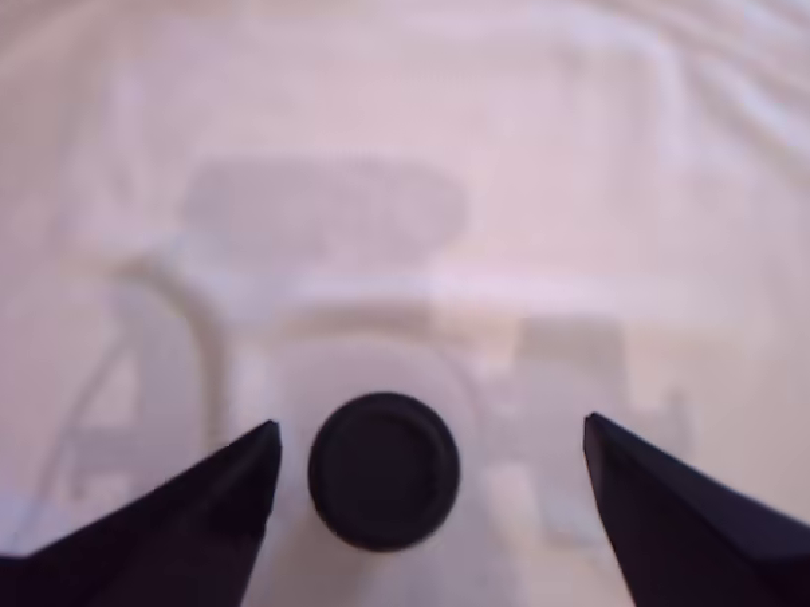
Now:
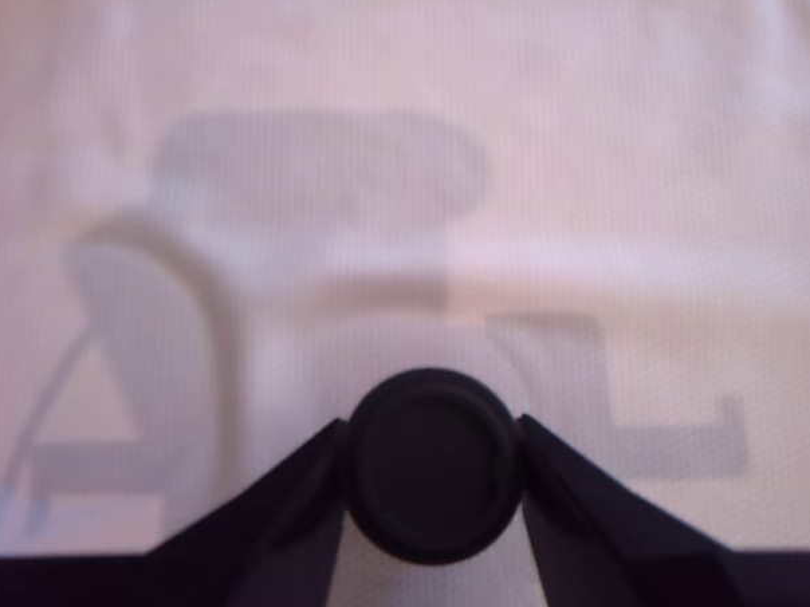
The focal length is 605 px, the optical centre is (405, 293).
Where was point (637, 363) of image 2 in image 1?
[566, 377]
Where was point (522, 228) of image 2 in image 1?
[470, 264]
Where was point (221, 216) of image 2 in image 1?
[216, 255]
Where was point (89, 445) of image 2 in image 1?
[99, 450]
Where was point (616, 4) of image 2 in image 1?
[548, 78]
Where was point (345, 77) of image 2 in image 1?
[322, 138]
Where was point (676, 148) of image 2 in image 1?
[599, 197]
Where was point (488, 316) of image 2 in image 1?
[441, 338]
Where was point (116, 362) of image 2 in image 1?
[124, 379]
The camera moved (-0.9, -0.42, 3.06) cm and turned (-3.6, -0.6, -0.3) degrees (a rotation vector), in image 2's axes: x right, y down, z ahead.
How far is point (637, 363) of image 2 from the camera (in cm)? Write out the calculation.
Same point in image 1: (566, 377)
Lens distortion: small
Corrected for the turn = (566, 377) rotated by (3.6, 0.6, 0.3) degrees = (571, 340)
Disparity in x = 571 - 637 = -66 px
Pixels from centre = 571 - 405 = 166 px
Depth = (focal length · move right - pixels from centre · move ahead) / disparity = (605 · (-0.9) - 166 · 3.06) / (-66) = (-544.5 - 507.96) / (-66) = -1052.46 / (-66) = 15.9 cm
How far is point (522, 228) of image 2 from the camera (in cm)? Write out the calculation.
Same point in image 1: (470, 264)
Lens distortion: small
Corrected for the turn = (470, 264) rotated by (3.6, 0.6, 0.3) degrees = (477, 226)
Disparity in x = 477 - 522 = -45 px
Pixels from centre = 477 - 405 = 72 px
Depth = (focal length · move right - pixels from centre · move ahead) / disparity = (605 · (-0.9) - 72 · 3.06) / (-45) = (-544.5 - 220.32) / (-45) = -764.82 / (-45) = 17.0 cm
